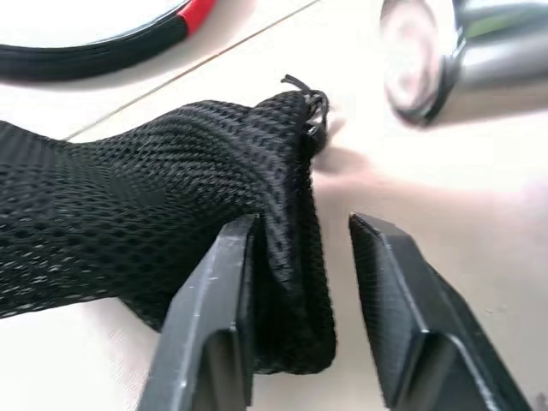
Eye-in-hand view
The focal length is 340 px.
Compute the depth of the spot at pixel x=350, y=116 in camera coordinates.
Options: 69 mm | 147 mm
147 mm
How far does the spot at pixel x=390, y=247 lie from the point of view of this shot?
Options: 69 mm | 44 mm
69 mm
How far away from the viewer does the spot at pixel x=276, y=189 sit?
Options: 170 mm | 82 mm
82 mm
